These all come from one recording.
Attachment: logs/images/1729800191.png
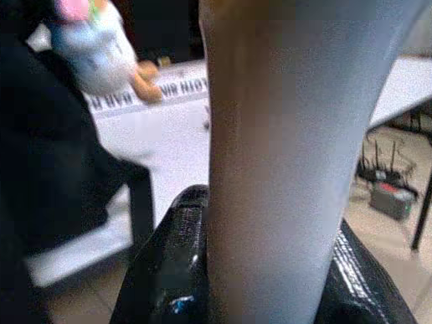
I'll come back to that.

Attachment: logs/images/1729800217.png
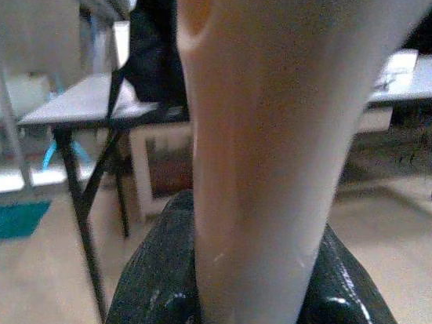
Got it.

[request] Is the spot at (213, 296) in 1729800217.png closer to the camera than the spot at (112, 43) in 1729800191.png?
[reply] Yep
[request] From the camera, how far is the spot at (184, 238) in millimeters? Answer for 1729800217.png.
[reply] 62mm
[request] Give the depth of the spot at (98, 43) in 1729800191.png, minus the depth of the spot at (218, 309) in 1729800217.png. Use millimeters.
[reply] 213mm
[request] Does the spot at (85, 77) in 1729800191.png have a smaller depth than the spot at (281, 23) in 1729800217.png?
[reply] Nope
